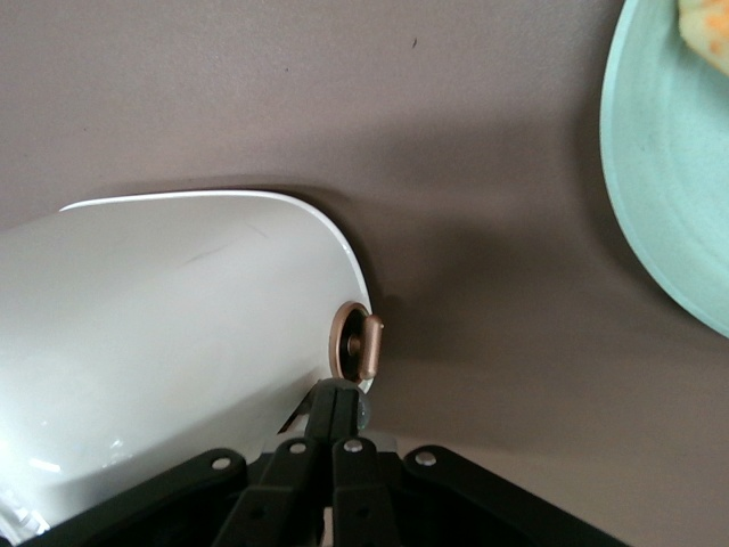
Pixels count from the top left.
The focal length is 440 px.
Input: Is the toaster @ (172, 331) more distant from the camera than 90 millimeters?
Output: Yes.
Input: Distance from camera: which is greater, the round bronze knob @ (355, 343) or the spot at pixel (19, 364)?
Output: The round bronze knob @ (355, 343) lies farther out.
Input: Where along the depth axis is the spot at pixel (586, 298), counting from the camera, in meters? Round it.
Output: Its depth is about 0.20 meters.
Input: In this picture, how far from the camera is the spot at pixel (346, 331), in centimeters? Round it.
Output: It's 20 centimeters away.
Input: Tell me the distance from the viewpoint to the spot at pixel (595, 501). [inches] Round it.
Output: 10 inches.
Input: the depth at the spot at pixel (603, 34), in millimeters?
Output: Estimated at 154 millimeters.
